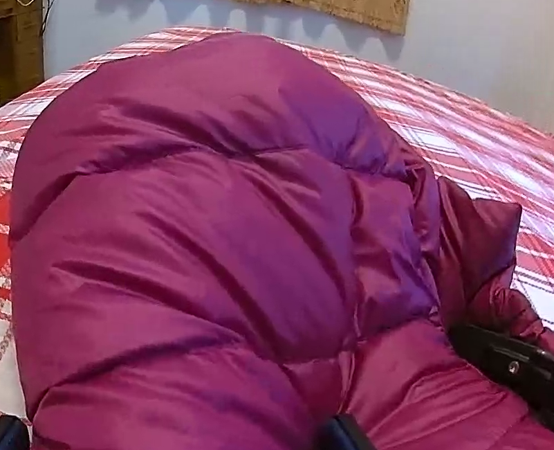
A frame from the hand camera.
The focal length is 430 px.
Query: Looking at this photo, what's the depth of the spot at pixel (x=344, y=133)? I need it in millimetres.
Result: 168 mm
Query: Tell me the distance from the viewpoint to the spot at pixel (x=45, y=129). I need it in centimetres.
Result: 13.9 cm
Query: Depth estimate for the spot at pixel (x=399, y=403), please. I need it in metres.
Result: 0.132 m
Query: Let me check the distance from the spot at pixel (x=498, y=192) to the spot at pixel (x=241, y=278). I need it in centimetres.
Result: 47.7 cm
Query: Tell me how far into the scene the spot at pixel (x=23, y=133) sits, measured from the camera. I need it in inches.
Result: 12.4 in
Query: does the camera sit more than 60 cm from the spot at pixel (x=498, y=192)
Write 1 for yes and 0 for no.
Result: 0
